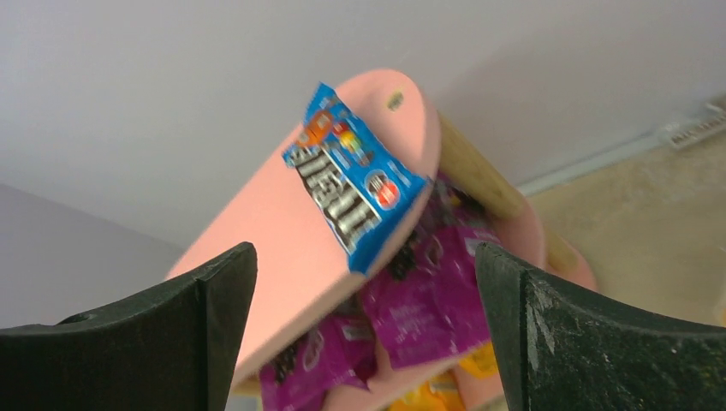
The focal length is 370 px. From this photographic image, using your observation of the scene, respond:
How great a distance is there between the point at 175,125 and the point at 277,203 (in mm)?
318

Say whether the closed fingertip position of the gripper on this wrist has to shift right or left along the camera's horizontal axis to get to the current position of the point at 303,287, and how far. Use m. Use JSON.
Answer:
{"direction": "left", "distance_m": 0.039}

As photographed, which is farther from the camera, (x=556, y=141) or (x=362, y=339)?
(x=556, y=141)

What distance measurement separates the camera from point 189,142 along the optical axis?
546 mm

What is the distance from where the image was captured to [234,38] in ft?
1.352

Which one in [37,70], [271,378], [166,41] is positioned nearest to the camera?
[271,378]

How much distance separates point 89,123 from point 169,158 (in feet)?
0.362

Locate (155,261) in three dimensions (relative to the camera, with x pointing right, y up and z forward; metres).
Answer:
(-0.448, -0.104, 0.770)

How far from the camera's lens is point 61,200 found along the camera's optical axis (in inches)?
26.62

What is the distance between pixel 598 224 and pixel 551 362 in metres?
0.454

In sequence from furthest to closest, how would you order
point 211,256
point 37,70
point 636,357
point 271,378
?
point 37,70
point 271,378
point 211,256
point 636,357

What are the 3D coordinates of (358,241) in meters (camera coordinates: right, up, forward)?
(-0.006, -0.015, 0.195)

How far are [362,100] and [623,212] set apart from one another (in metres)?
0.374

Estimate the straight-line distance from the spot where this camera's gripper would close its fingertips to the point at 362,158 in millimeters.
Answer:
75

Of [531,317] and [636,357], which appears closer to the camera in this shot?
[636,357]

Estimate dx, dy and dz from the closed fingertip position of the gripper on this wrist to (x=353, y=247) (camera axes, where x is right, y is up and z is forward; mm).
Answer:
(-7, -3, 46)

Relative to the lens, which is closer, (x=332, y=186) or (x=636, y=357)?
(x=636, y=357)

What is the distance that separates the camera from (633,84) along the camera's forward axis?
1.377 feet

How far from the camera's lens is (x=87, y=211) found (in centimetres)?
70.4

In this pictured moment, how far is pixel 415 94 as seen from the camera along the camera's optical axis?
0.763ft

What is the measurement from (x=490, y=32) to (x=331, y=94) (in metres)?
0.228

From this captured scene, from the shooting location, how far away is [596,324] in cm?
7.1

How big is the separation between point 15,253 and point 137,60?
1.443 ft

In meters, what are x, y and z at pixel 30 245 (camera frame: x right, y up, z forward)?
(-0.584, -0.058, 0.632)

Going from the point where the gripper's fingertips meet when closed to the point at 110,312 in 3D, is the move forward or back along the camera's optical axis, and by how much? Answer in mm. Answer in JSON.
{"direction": "back", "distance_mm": 71}

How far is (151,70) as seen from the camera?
1.473 ft

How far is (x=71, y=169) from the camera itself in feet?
1.974
